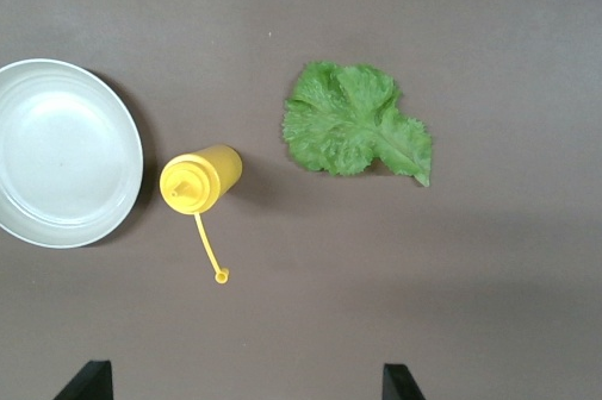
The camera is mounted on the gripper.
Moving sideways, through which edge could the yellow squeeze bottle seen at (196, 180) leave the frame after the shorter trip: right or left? left
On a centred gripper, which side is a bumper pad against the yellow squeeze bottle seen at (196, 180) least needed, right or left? right
